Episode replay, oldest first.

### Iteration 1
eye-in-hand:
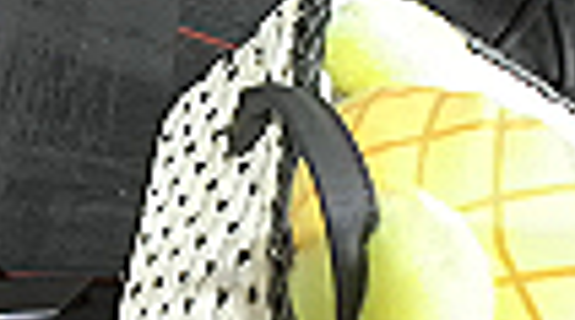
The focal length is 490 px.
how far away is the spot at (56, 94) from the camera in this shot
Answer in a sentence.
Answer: The spot at (56, 94) appears at a camera distance of 74.1 centimetres.

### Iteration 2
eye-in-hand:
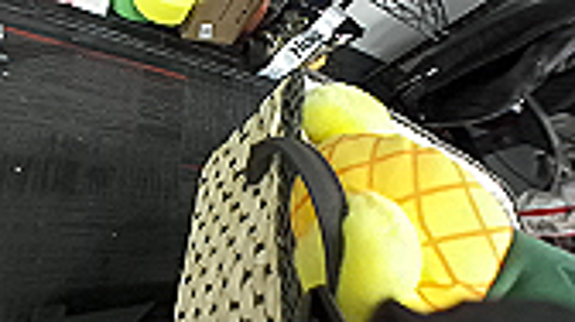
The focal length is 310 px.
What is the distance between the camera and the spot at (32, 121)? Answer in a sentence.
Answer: Relative to the camera, the spot at (32, 121) sits at a depth of 68.9 centimetres.
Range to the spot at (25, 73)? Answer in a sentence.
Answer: The spot at (25, 73) lies at roughly 71.1 centimetres from the camera.
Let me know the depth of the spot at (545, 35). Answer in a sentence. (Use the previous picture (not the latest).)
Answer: Relative to the camera, the spot at (545, 35) sits at a depth of 172.8 centimetres.
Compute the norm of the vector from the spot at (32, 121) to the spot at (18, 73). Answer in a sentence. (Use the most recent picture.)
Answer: The real-world distance between the spot at (32, 121) and the spot at (18, 73) is approximately 13.2 centimetres.
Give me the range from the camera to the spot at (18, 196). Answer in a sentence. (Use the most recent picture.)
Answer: Judging by eye, the spot at (18, 196) is 66.8 centimetres from the camera.
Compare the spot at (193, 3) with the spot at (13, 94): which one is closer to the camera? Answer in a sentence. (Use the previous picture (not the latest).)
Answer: In the depth comparison of the spot at (193, 3) and the spot at (13, 94), the closer one is the spot at (13, 94).
